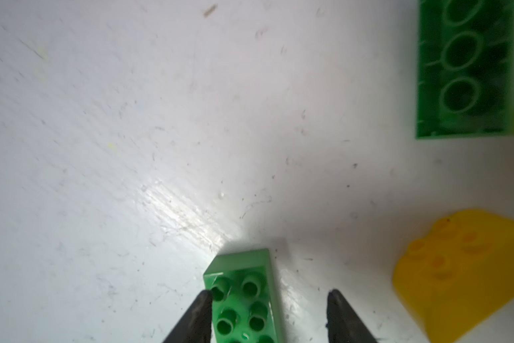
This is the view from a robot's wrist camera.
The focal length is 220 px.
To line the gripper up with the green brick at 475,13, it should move 76mm to the right and 101mm up.
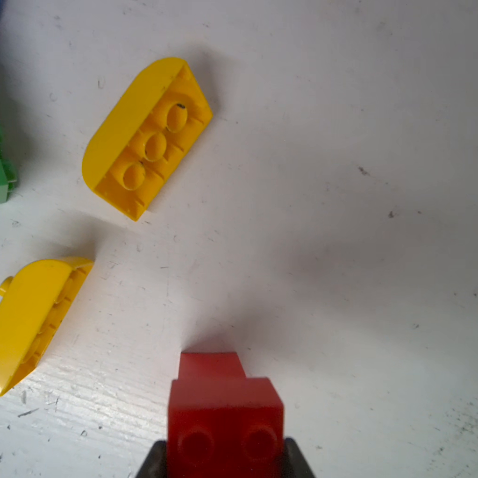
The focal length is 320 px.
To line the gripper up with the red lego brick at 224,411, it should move 0mm to the left and 21mm up.
